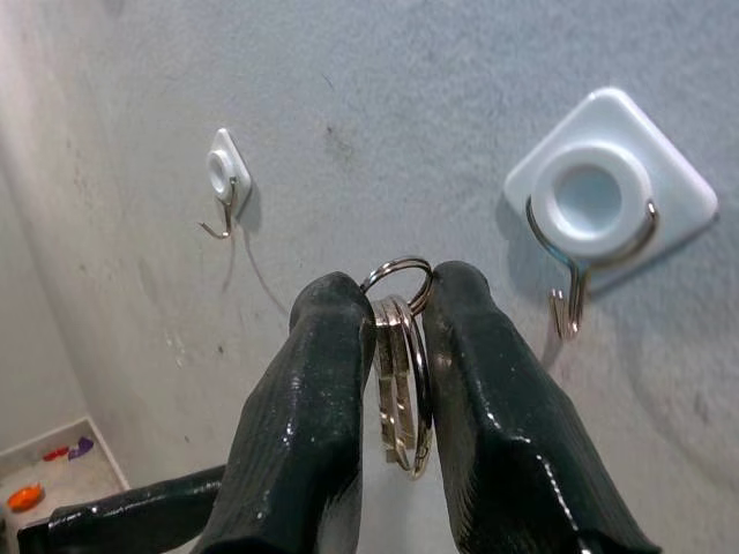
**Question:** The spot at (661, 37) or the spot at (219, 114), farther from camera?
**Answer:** The spot at (219, 114)

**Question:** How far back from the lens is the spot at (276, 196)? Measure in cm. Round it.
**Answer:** Approximately 25 cm

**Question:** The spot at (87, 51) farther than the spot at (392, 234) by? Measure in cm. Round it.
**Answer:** Approximately 27 cm

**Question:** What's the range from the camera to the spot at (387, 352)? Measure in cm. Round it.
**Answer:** Approximately 10 cm

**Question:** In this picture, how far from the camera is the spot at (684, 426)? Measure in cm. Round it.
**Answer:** Approximately 13 cm

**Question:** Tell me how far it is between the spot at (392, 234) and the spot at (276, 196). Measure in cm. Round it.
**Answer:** Approximately 9 cm

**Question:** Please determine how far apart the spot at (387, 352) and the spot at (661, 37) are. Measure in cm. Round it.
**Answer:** Approximately 9 cm

